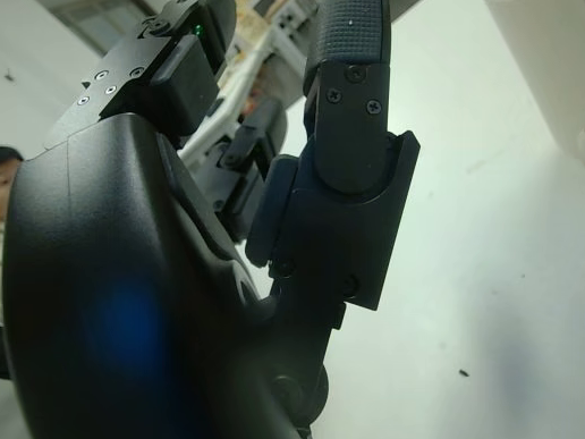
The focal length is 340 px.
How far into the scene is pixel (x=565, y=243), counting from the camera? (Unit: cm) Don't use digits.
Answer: Seventeen centimetres.
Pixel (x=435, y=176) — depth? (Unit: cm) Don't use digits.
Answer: Twenty-five centimetres.
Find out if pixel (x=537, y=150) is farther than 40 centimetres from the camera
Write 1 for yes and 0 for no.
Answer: 0
